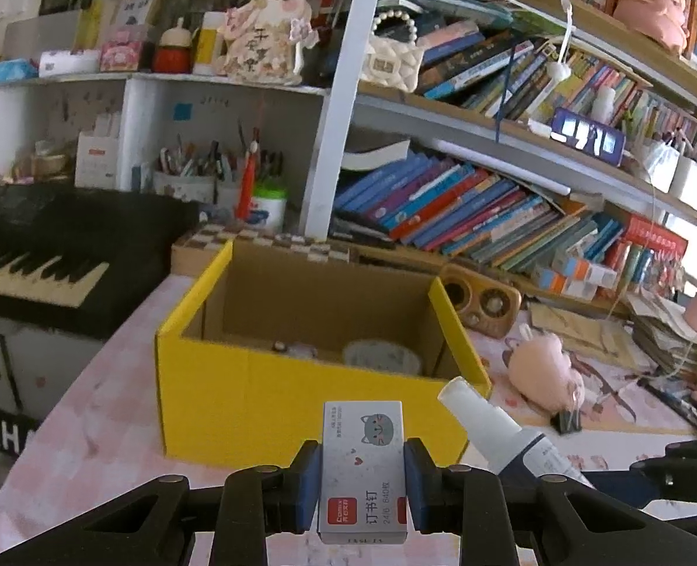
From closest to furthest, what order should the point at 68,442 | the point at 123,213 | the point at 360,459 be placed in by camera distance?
1. the point at 360,459
2. the point at 68,442
3. the point at 123,213

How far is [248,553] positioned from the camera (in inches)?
2.33

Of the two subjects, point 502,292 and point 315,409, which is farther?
point 502,292

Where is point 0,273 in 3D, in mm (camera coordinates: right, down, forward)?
(-520, -36, 500)

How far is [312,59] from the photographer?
69.5cm

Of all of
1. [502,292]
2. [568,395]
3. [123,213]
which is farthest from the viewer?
[123,213]

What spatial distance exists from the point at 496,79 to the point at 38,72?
93.6 centimetres

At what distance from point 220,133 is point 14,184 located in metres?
0.49

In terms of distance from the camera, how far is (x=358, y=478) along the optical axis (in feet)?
0.40

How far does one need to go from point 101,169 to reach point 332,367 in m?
0.79

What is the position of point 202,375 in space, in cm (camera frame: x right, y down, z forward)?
(-10.1, 6.1, 28.3)

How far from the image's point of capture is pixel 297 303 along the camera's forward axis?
490 millimetres

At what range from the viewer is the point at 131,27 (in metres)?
0.69

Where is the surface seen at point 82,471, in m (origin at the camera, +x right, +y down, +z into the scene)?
(-0.213, 0.140, 0.274)

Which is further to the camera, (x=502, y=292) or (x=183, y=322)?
(x=502, y=292)

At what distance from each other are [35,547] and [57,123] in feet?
4.08

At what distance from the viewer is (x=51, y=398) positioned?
97.6 cm

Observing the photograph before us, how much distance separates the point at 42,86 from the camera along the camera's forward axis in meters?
0.85

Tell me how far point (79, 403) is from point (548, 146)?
0.81 metres

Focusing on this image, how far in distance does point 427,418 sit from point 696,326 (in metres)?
0.77

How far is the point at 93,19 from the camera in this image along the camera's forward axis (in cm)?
81.3

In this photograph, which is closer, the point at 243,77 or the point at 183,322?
the point at 183,322

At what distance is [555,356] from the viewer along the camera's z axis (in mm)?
482
